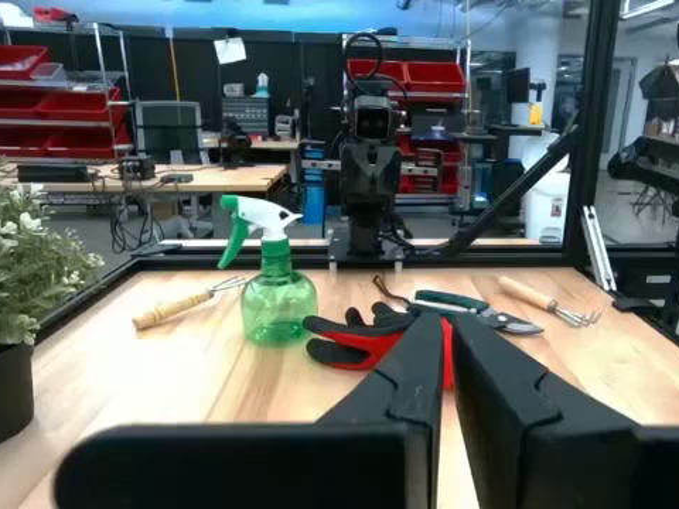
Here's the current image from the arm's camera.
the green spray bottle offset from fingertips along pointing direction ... 14 in
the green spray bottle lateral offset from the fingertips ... Left by 6 in
